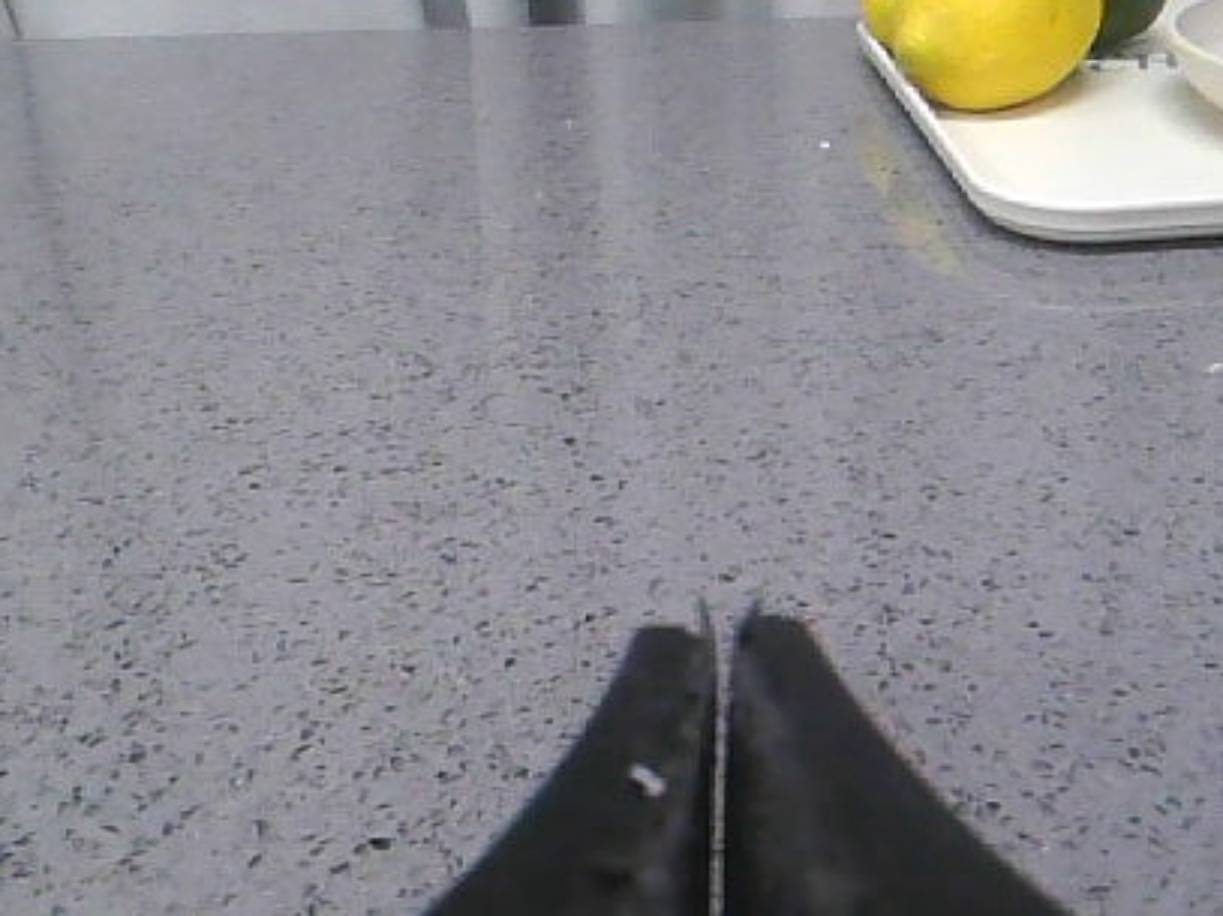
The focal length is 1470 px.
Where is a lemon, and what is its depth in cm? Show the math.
Location: (999, 7)
Opposite edges: (896, 16), (1101, 16)
Size in pixels = 1101 - 896 = 205 px
Real size ≈ 7.3 cm
Distance = focal length * real size / size in pixels = 1470 * 7.3 / 205 = 52.3 cm
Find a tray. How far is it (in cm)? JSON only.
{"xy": [1119, 157], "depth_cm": 47.6}
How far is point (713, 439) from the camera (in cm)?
31.6
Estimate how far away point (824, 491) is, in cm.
29.4
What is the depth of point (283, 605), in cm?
26.7
